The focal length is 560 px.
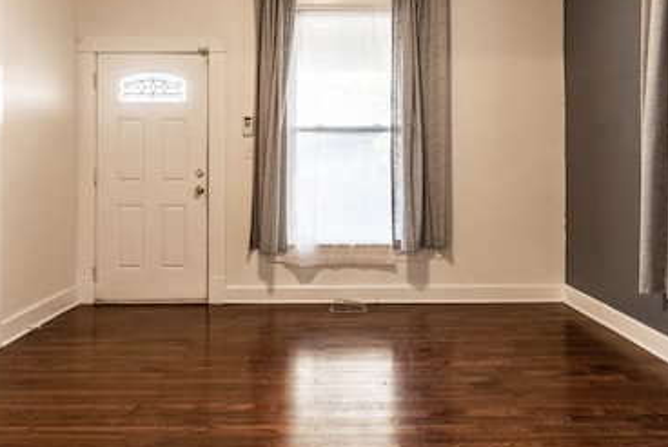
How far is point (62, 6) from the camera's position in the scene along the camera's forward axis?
13.0 feet

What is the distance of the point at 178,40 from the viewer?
4.23 metres

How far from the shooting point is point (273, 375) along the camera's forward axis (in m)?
2.88

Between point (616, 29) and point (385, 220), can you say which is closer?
point (616, 29)

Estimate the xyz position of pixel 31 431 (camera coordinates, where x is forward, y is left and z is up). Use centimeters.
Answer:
(225, 120, -82)

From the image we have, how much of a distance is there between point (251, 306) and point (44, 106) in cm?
205

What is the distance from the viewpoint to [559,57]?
433 cm

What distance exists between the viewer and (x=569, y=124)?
14.0 ft

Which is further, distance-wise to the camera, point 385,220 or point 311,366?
point 385,220

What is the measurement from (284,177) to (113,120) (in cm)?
142

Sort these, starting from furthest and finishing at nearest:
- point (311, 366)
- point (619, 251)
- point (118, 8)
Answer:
point (118, 8), point (619, 251), point (311, 366)

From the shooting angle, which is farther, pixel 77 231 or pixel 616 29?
pixel 77 231

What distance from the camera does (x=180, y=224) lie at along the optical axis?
4347 millimetres

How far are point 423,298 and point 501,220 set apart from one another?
873mm

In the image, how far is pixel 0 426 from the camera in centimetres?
230

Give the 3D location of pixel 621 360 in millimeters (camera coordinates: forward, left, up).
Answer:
(3093, -1567, -740)

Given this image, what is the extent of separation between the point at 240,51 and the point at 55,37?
1.31m

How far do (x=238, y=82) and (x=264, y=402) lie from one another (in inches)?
103

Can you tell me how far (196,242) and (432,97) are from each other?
2146mm

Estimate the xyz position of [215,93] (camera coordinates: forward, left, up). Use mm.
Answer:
(4251, 925, 1014)

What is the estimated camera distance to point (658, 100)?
2.88 metres

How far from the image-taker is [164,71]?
4256mm

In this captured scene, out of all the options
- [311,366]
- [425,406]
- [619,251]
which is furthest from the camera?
[619,251]
